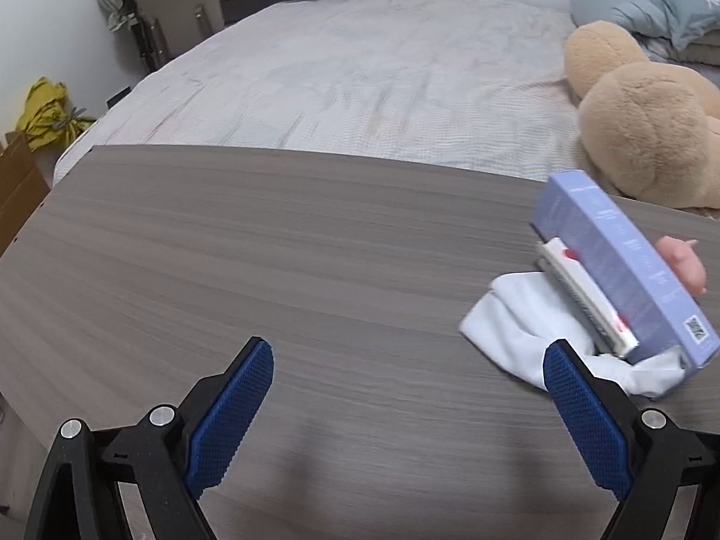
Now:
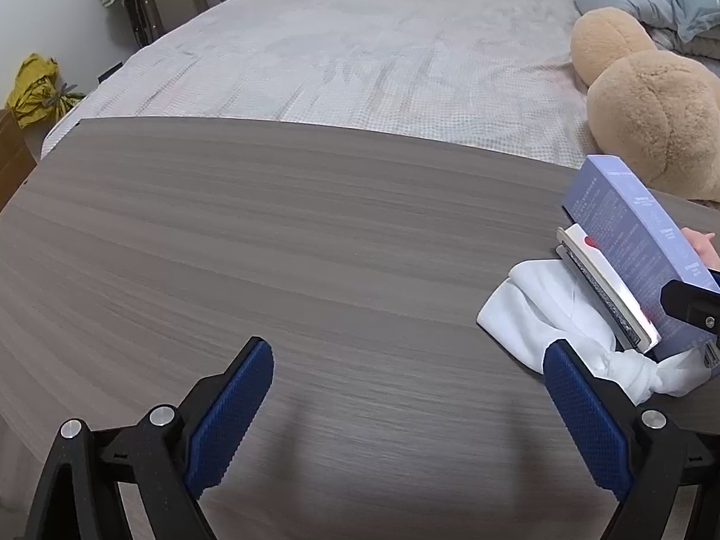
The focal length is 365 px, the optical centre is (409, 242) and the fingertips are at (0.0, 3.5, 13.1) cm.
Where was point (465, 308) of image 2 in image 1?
[448, 318]
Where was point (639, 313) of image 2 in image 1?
[615, 319]
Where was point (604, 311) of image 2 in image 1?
[582, 318]
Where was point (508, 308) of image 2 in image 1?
[489, 317]
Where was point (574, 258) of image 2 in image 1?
[553, 270]
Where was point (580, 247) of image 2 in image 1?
[558, 259]
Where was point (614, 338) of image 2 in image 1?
[592, 343]
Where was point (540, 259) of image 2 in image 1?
[520, 272]
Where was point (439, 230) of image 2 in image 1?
[425, 248]
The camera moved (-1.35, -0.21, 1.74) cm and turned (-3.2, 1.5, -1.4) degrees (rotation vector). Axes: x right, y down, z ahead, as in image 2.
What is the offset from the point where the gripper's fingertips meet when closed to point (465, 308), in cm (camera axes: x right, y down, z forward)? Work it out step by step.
Same point in image 1: (448, 318)
Lens distortion: small
With the camera's turn undone = (448, 318) rotated by (3.2, -1.5, 1.4) degrees = (436, 298)
Disparity in x = 436 − 465 = -29 px
Pixels from centre = 436 − 409 = 27 px
Depth = (focal length × move right − pixels from centre × move ahead) ÷ disparity = (365 × (-1.35) − 27 × 1.74) ÷ (-29) = (-492.75 − 46.98) ÷ (-29) = -539.73 ÷ (-29) = 18.6 cm
Right of the camera = (x − centre x) × depth ÷ focal length = (465 − 409) × 18.6 ÷ 365 = 2.9 cm
Down from the camera = (y − centre y) × depth ÷ focal length = (308 − 242) × 18.6 ÷ 365 = 3.4 cm
Offset = (right, down, depth) − fingertips = (2.9, 3.4, 18.6) − (0.0, 3.5, 13.1) = (2.9, -0.1, 5.5) cm
Between the fingers? no
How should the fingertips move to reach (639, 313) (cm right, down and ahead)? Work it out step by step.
Same point in image 1: (615, 319)
Lens distortion: too large to triangulate
Estimated depth ≈ 16.2 cm
Right of the camera ≈ 12.1 cm
Down from the camera ≈ 3.7 cm
Offset = (right, down, depth) − fingertips = (12.1, 3.7, 16.2) − (0.0, 3.5, 13.1) = (12.1, 0.2, 3.1) cm
Between the fingers? no
